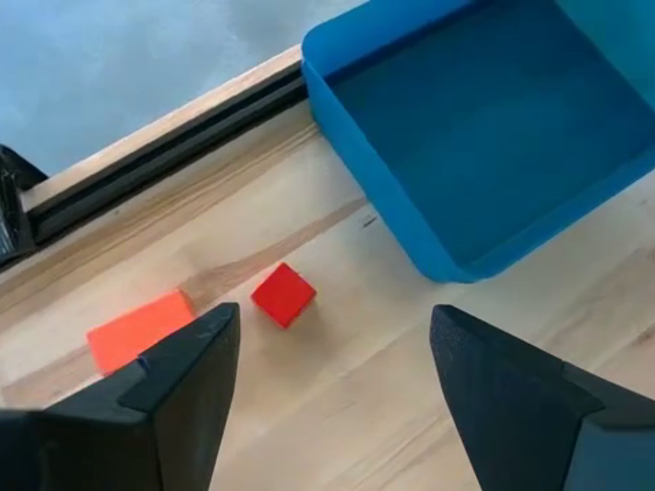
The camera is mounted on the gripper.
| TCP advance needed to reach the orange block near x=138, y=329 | 13.0 cm |
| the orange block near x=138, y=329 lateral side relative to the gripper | left |
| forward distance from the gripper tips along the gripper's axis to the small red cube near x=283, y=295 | 14.6 cm |
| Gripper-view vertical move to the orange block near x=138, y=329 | down |
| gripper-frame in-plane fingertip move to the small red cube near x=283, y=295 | left 2.3 cm, then down 6.2 cm |
